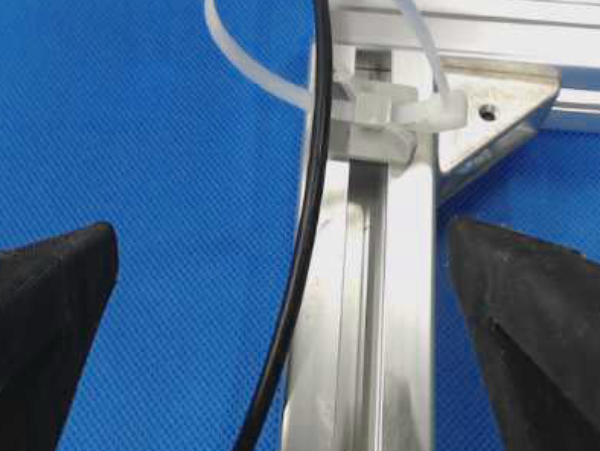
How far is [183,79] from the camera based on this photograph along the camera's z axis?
25.6 centimetres

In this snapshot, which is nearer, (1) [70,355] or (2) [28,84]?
(1) [70,355]

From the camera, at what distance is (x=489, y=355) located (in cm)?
14.2

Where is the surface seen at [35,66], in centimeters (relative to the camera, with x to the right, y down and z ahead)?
(-6.9, -4.2, 25.7)

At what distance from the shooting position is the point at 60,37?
26.2cm

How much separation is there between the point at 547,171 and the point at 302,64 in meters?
0.068

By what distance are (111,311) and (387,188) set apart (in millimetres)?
69

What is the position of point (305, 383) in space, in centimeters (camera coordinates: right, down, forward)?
(0.1, 3.0, 19.1)

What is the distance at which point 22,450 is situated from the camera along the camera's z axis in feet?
0.415

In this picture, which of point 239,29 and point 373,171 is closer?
point 373,171

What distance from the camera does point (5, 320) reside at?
0.108 metres

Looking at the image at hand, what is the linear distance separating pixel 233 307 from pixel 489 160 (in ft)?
0.226

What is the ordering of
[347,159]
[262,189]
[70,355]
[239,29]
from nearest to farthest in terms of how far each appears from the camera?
[70,355] < [347,159] < [262,189] < [239,29]

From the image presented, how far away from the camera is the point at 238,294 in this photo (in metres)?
0.229

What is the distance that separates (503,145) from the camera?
23.1cm

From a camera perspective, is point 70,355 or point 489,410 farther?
point 489,410

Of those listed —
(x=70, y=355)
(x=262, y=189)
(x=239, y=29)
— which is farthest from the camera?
(x=239, y=29)

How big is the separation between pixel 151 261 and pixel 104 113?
0.145 feet

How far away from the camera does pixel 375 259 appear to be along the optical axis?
0.679ft

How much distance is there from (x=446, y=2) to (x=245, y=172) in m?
0.063

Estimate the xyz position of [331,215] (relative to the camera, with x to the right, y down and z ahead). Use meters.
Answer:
(0.007, -0.002, 0.207)

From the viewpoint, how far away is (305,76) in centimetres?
25.7

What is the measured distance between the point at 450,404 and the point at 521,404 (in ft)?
0.290
